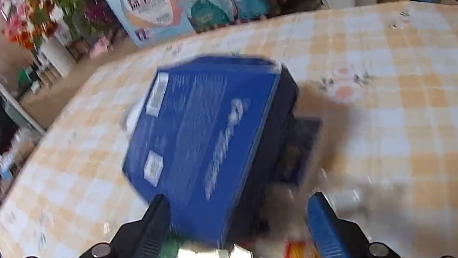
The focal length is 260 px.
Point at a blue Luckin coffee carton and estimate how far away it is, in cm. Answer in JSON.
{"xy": [209, 135], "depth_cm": 18.4}
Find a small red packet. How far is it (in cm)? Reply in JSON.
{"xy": [302, 255], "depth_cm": 16.1}
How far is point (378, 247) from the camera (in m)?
0.072
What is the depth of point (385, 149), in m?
0.198
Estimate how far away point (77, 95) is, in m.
0.609
